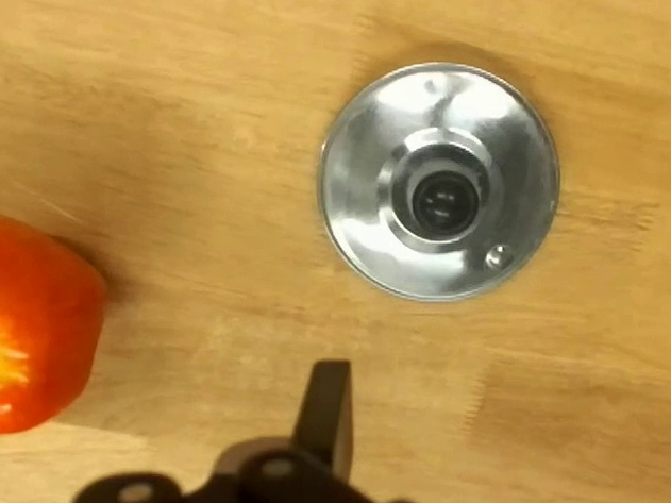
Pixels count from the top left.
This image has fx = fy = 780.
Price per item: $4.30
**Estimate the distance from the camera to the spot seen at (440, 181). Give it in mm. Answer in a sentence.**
I'd say 305 mm.

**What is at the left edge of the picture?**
A glossy, rounded red-orange object, possibly a tomato

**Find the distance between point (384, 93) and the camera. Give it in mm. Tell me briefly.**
Looks like 302 mm.

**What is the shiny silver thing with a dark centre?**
It is a round metal object with a raised rim around a dark middle, though its exact use isn't clear.

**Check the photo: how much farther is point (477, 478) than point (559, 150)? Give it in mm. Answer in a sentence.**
Point (477, 478) is 52 mm farther back.

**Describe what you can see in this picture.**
A round, silver metal object with a dark centre sits on a light brown wooden surface. A glossy red-orange rounded object is partly in view on the left. Dark parts of a gripper show at the bottom.

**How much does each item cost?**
$4.30

